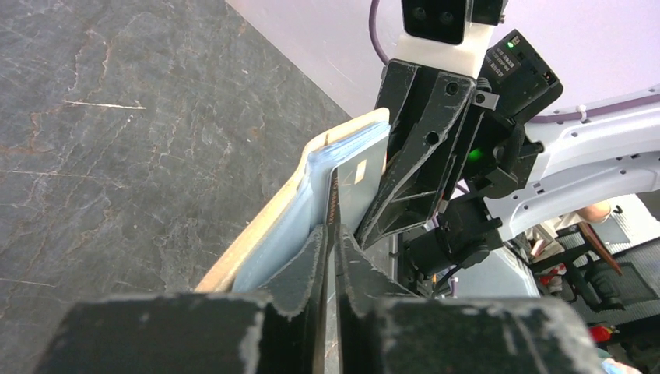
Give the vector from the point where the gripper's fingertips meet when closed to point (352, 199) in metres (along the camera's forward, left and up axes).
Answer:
(0.016, -0.010, 0.013)

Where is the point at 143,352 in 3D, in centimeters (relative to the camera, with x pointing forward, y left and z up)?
(3.0, 1.7, -1.5)

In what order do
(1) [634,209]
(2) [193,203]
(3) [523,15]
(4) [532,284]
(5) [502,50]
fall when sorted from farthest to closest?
(1) [634,209], (4) [532,284], (3) [523,15], (2) [193,203], (5) [502,50]

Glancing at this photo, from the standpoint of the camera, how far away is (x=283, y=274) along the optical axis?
9.0 cm

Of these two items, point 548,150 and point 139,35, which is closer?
point 548,150

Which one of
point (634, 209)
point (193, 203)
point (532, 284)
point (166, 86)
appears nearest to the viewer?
point (193, 203)

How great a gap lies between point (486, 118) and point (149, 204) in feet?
1.019

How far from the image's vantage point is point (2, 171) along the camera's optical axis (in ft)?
0.758

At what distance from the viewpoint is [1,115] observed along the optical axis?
25.0cm

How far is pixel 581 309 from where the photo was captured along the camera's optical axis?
3.342 meters

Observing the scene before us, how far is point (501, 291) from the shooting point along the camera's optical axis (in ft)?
2.672

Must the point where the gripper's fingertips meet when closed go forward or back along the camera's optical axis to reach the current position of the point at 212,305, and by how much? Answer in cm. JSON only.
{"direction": "back", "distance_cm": 11.6}

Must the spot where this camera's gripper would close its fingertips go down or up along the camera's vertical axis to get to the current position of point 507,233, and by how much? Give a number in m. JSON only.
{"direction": "down", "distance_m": 0.041}

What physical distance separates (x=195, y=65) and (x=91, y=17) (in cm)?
11.5

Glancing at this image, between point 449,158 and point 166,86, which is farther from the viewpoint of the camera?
point 166,86

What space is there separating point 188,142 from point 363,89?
41.6 centimetres

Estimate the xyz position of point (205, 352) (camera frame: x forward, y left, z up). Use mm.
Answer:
(30, 12, -15)

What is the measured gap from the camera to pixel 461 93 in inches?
7.88

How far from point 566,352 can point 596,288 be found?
4.210m

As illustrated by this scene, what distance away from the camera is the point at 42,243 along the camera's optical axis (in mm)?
225

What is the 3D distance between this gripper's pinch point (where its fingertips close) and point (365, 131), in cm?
4.9

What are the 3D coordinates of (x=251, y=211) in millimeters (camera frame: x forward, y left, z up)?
(369, 93, -26)

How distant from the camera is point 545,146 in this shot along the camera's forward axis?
0.325m

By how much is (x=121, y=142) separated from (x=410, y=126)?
0.847 feet

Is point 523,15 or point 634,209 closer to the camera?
point 523,15

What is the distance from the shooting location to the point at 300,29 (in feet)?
2.082

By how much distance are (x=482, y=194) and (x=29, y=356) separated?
1.194 feet
